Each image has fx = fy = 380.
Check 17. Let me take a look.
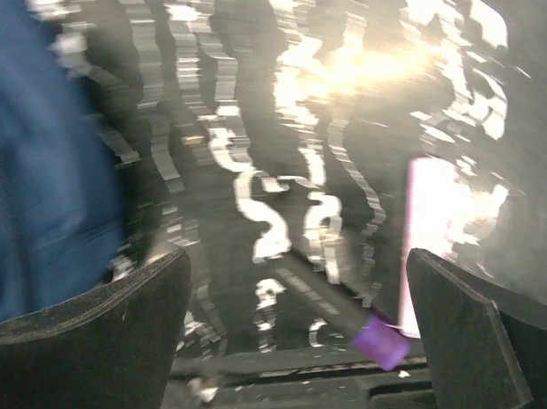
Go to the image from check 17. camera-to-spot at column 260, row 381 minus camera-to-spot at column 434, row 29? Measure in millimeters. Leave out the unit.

69

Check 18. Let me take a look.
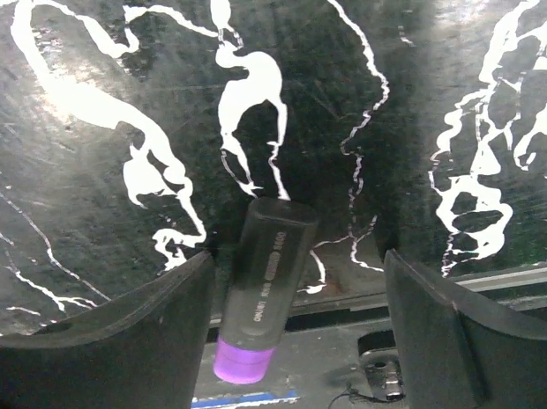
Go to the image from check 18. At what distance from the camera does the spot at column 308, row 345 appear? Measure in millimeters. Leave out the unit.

196

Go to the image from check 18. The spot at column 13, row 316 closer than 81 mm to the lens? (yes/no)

No

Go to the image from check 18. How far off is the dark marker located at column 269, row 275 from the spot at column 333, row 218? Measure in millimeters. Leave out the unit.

31

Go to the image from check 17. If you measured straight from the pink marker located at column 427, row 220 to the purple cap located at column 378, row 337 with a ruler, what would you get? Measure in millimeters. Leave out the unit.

84

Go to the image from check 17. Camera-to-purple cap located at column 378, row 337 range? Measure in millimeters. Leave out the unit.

247

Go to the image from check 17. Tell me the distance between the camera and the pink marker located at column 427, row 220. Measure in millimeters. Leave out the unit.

242

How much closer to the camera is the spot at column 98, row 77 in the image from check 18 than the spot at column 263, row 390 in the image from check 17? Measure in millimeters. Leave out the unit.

183

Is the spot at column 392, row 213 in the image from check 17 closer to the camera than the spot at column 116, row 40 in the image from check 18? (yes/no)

No

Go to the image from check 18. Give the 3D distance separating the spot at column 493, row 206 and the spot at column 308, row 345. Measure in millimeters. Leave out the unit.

116

